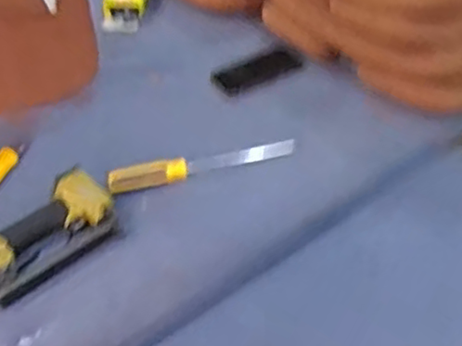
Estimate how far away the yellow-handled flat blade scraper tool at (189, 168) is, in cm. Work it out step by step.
Opposite edges: (106, 183), (294, 145)
Actual size across the view ≈ 28.6 cm
Size in the image = √((294 - 106)² + (183 - 145)²) = 192 px
Focal length ≈ 650 px
Distance from the camera = focal length × actual size / size in the image = 650 × 28.6 / 192 = 96.8 cm
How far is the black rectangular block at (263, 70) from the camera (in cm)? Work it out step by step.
Opposite edges: (216, 87), (299, 53)
Actual size across the view ≈ 15.8 cm
Size in the image = √((299 - 216)² + (87 - 53)²) = 90 px
Distance from the camera = focal length × actual size / size in the image = 650 × 15.8 / 90 = 114.1 cm
